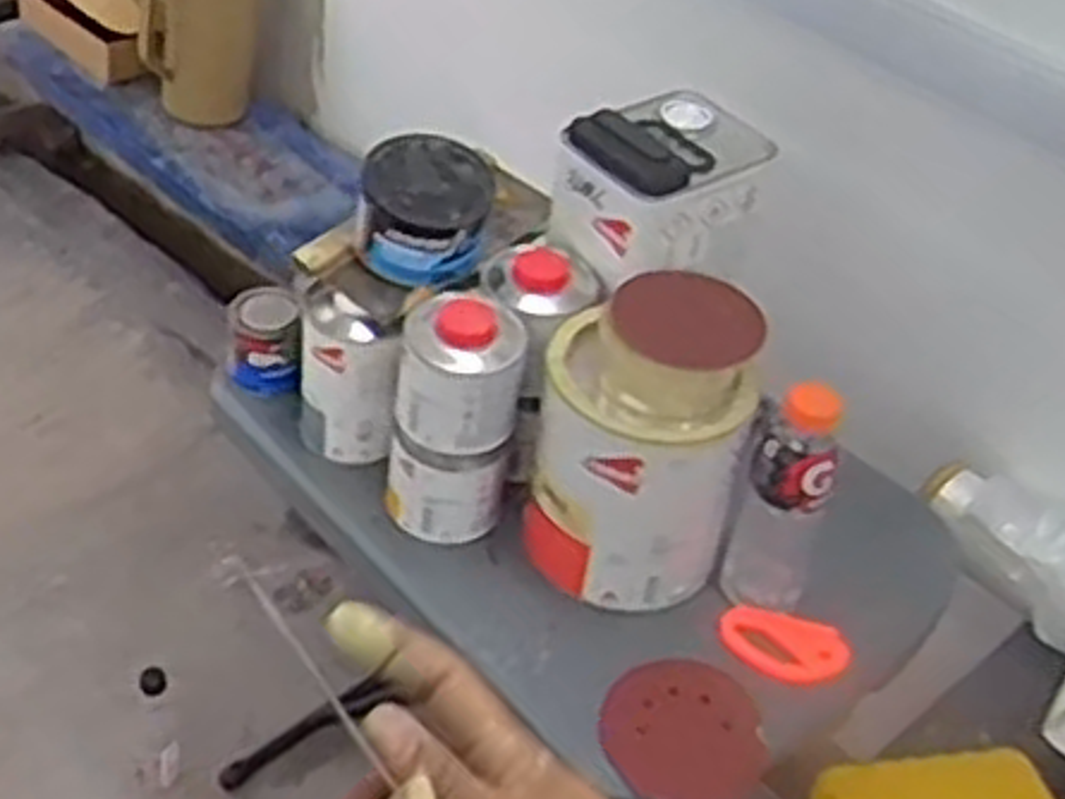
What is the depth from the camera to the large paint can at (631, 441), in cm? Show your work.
Edges: (667, 270), (620, 612)
Physical size parallel to the image plane: about 27.9 cm
Apparent size = sqrt((667 - 620)^2 + (612 - 270)^2) = 345 px
Focal length: about 1410 px
Depth = focal length * physical size / apparent size = 1410 * 27.9 / 345 = 114.0 cm
